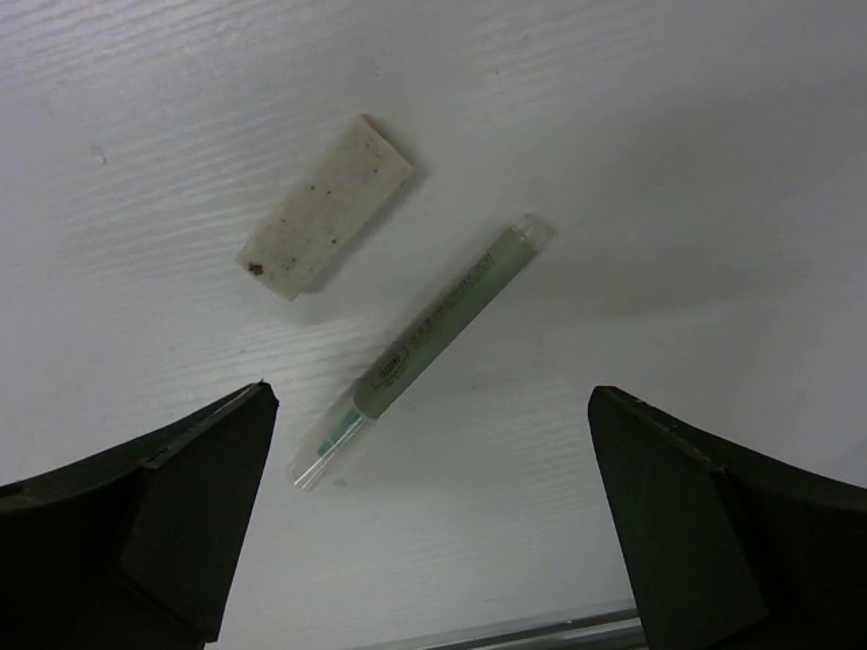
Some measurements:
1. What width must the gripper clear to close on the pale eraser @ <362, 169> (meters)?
0.019 m
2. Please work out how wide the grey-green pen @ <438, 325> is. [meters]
0.013 m
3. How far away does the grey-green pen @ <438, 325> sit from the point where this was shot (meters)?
0.164 m
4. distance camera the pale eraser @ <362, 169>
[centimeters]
14.1 cm
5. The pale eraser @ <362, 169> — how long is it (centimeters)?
5.3 cm
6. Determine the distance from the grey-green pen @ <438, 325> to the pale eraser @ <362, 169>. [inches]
2.0 in
